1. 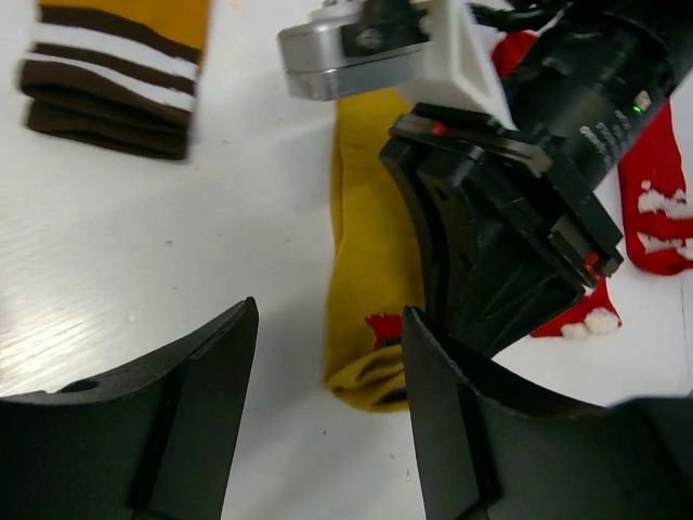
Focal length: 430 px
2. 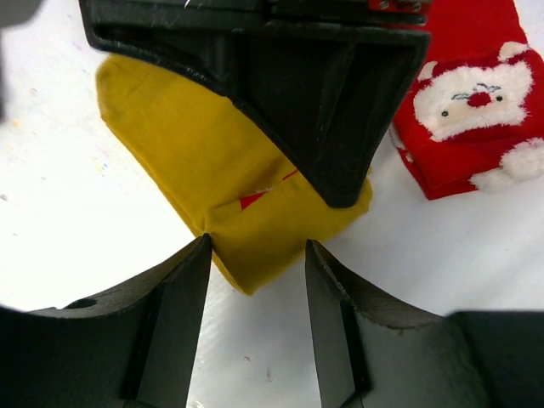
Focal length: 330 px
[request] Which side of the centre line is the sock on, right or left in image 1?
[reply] left
